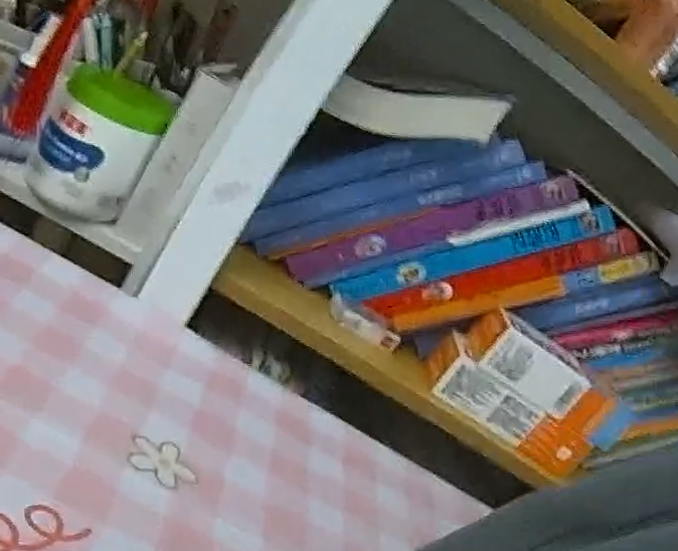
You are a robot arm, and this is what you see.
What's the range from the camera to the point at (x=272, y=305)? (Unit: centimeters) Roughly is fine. 53
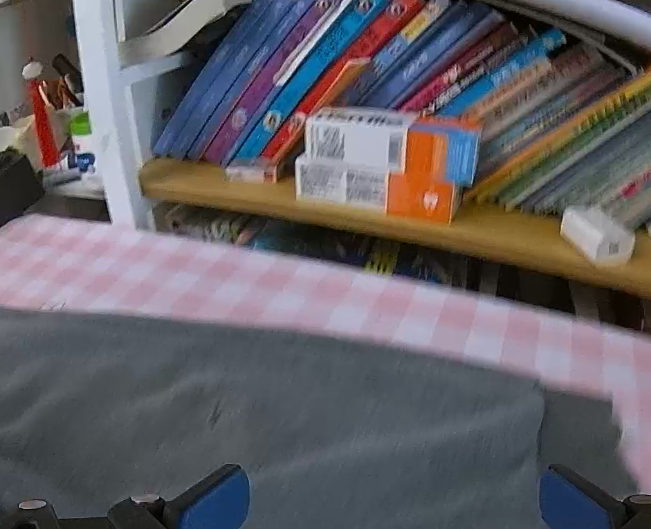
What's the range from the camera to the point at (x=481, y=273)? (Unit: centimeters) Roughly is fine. 54
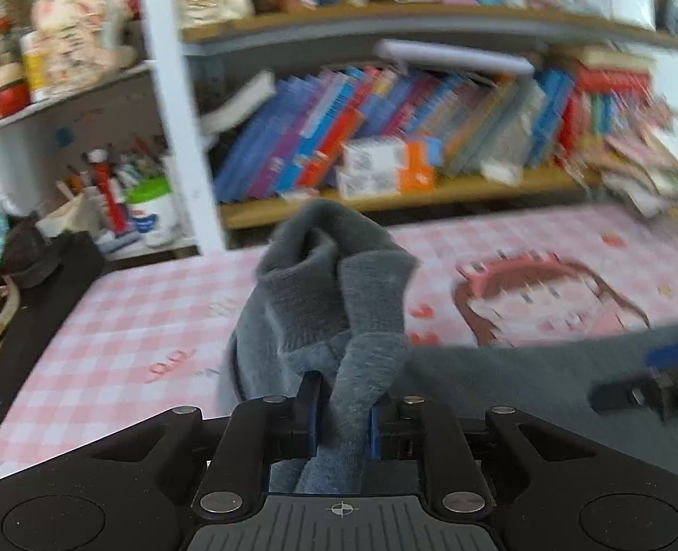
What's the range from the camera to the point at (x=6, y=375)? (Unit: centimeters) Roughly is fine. 36
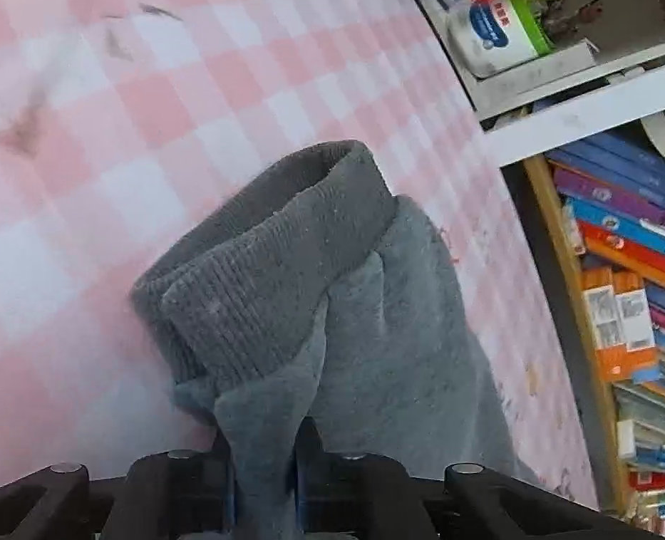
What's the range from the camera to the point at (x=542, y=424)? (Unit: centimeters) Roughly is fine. 47
